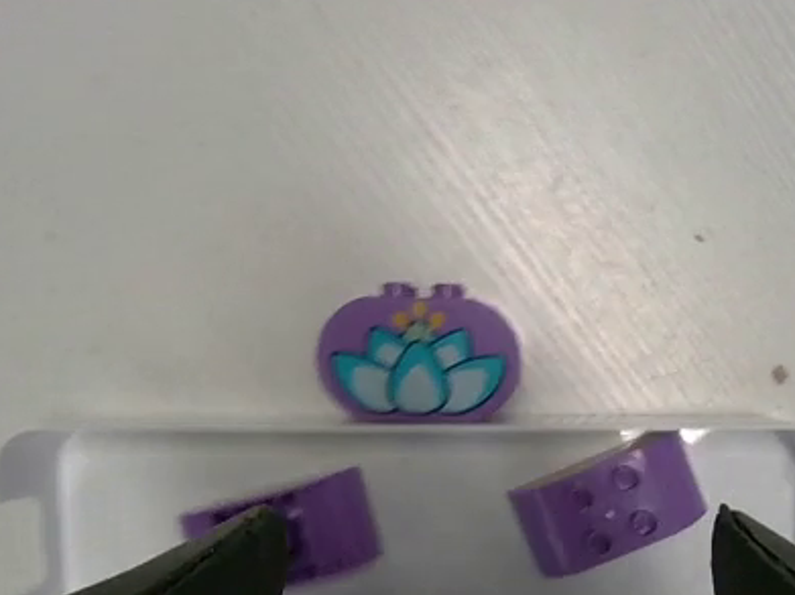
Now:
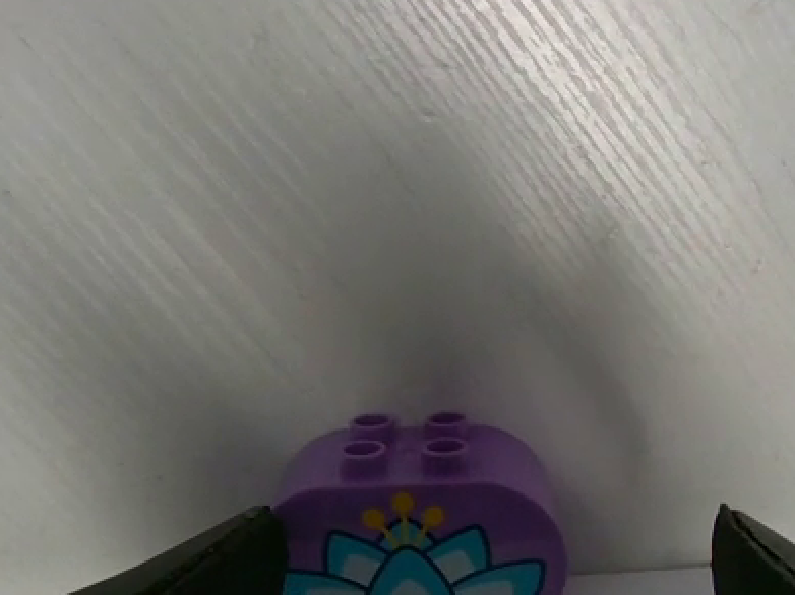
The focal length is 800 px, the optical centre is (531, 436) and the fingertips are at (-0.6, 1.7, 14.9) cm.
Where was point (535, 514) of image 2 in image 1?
[503, 321]
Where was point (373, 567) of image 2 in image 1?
[396, 354]
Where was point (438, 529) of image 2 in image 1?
[440, 328]
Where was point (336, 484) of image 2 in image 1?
[376, 295]
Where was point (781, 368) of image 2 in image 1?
[672, 274]
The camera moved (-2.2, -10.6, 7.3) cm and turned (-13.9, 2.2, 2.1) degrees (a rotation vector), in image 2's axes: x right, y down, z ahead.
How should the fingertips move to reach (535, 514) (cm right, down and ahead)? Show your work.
Match in image 1: (503, 321)
Lens distortion: small
Corrected for the turn = (503, 321) rotated by (13.9, -2.2, -2.1) degrees = (461, 113)
Parallax in y = 113 - 514 = -401 px
Pixels from centre = 113 - 436 = -323 px
Depth = (focal length × move down - pixels from centre × move ahead) / parallax = (800 × (-10.6) - (-323) × 7.3) / (-401) = (-8480 - (-2357.9)) / (-401) = -6122.1 / (-401) = 15.3 cm
Right of the camera = (x - centre x) × depth / focal length = (535 - 531) × 15.3 / 800 = 0.1 cm
Down from the camera = (y - centre y) × depth / focal length = (514 - 436) × 15.3 / 800 = 1.5 cm
Offset = (right, down, depth) - fingertips = (0.1, 1.5, 15.3) - (-0.6, 1.7, 14.9) = (0.7, -0.2, 0.4) cm
Would the fingertips close on that exact spot? yes
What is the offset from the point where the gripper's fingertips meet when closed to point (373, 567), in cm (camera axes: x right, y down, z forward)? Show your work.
Match in image 1: (396, 354)
Lens distortion: small
Corrected for the turn = (396, 354) rotated by (13.9, -2.2, -2.1) degrees = (349, 153)
Parallax in y = 153 - 567 = -414 px
Pixels from centre = 153 - 436 = -283 px
Depth = (focal length × move down - pixels from centre × move ahead) / parallax = (800 × (-10.6) - (-283) × 7.3) / (-414) = (-8480 - (-2065.9)) / (-414) = -6414.1 / (-414) = 15.5 cm
Right of the camera = (x - centre x) × depth / focal length = (373 - 531) × 15.5 / 800 = -3.1 cm
Down from the camera = (y - centre y) × depth / focal length = (567 - 436) × 15.5 / 800 = 2.5 cm
Offset = (right, down, depth) - fingertips = (-3.1, 2.5, 15.5) - (-0.6, 1.7, 14.9) = (-2.5, 0.8, 0.6) cm
Would the fingertips close on that exact spot? maybe
